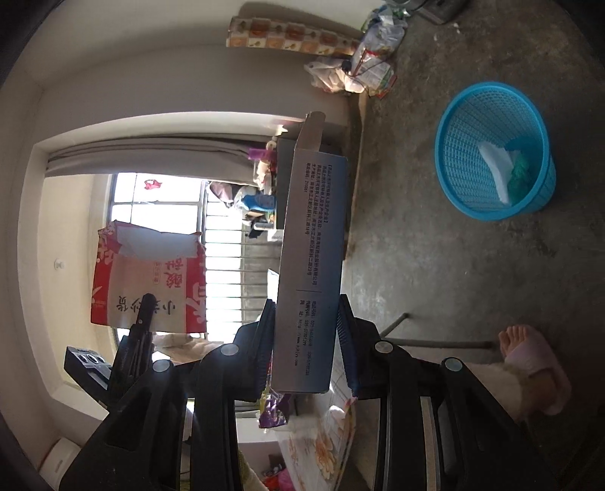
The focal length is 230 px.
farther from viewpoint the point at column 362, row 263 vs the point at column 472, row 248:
point at column 362, row 263
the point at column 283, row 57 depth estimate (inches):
42
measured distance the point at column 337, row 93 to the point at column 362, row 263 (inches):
40
